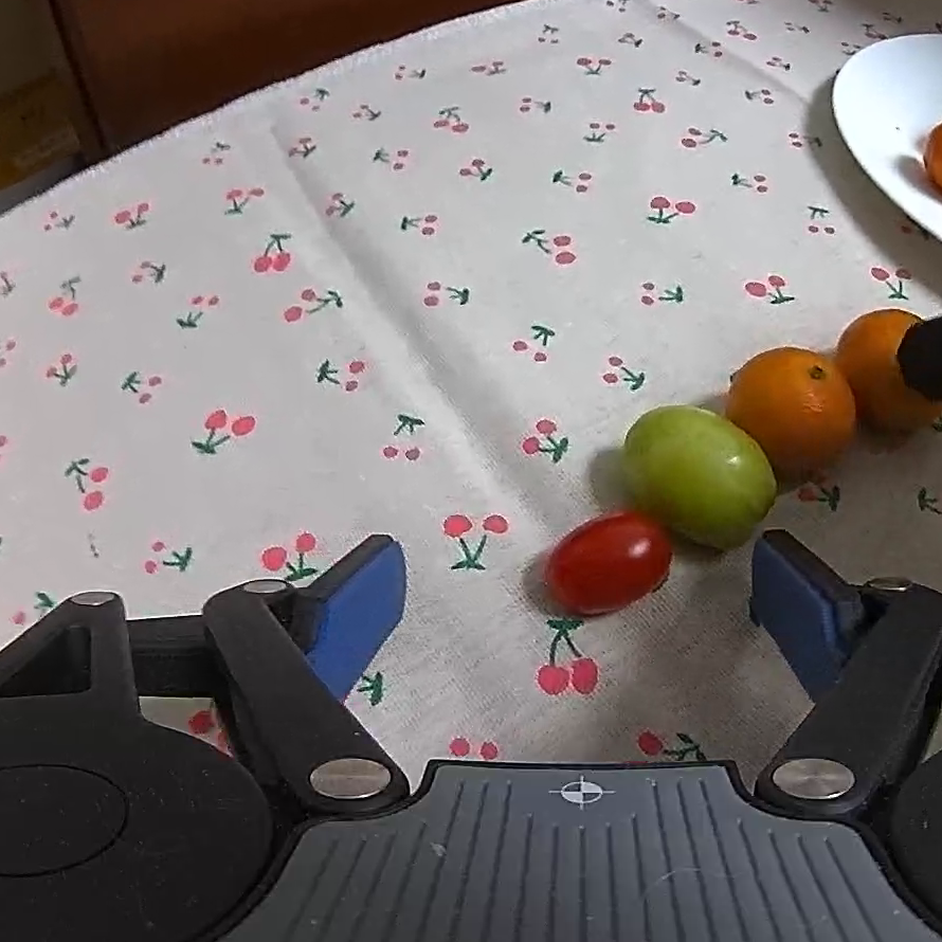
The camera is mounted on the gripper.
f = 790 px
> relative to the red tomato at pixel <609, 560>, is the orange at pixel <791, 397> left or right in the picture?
Right
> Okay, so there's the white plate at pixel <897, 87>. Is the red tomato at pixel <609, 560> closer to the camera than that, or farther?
Closer
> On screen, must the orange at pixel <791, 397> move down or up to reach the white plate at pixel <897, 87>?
Up
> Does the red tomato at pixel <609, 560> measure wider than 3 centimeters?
No
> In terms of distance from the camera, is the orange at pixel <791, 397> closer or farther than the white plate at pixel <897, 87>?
Closer
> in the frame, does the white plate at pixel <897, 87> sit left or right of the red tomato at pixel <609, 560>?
Right
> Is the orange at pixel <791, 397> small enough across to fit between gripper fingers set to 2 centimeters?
No
